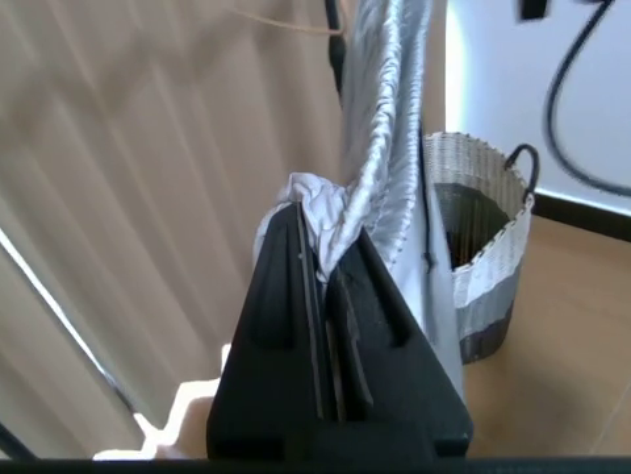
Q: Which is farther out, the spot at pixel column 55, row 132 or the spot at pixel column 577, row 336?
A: The farther one is the spot at pixel column 577, row 336.
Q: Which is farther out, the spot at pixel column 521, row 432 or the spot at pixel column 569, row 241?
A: The farther one is the spot at pixel column 569, row 241.
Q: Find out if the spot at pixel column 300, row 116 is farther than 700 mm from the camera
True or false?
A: True
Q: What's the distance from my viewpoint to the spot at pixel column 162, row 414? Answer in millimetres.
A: Depth: 1076 mm.
